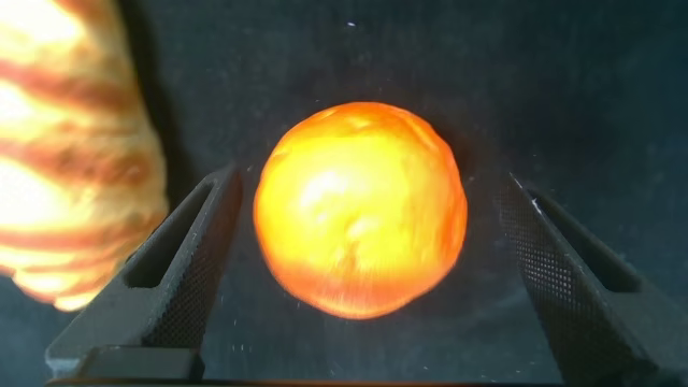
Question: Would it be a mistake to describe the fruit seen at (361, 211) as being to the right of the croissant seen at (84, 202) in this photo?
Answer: no

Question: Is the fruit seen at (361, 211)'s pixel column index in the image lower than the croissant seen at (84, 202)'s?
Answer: no

